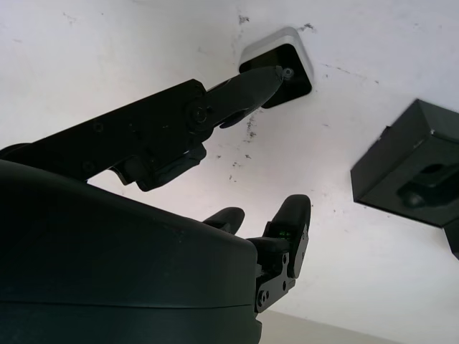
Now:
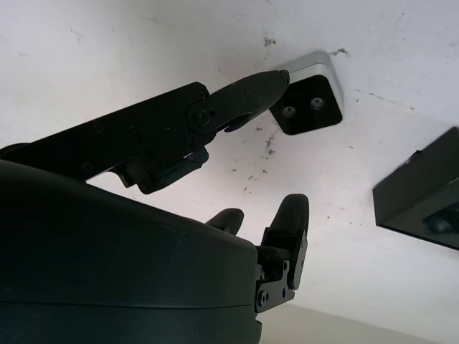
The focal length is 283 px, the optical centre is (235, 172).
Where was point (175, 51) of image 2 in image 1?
[159, 33]
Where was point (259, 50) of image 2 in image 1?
[235, 28]
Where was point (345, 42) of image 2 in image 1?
[310, 17]
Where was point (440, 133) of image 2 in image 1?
[406, 107]
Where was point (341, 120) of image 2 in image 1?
[310, 90]
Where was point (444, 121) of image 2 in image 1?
[407, 93]
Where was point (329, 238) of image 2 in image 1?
[315, 230]
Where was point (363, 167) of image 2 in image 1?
[340, 147]
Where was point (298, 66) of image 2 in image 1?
[269, 40]
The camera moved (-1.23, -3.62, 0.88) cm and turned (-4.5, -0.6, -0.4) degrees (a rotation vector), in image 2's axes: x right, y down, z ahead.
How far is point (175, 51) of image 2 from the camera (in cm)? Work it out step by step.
In image 1: (159, 33)
Lens distortion: small
Corrected for the turn = (159, 33) rotated by (4.5, 0.6, 0.4) degrees = (160, 4)
Shift in y = 4 - 51 = -47 px
Pixels from centre = 4 - 172 = -168 px
Depth = (focal length * move down - pixels from centre * move ahead) / shift = (283 * (-3.62) - (-168) * 0.88) / (-47) = (-1024.46 - (-147.84)) / (-47) = -876.62 / (-47) = 18.7 cm
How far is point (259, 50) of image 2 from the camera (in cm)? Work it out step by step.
In image 1: (235, 28)
Lens distortion: small
Corrected for the turn = (235, 28) rotated by (4.5, 0.6, 0.4) degrees = (239, -1)
Shift in y = -1 - 50 = -51 px
Pixels from centre = -1 - 172 = -173 px
Depth = (focal length * move down - pixels from centre * move ahead) / shift = (283 * (-3.62) - (-173) * 0.88) / (-51) = (-1024.46 - (-152.24)) / (-51) = -872.22 / (-51) = 17.1 cm
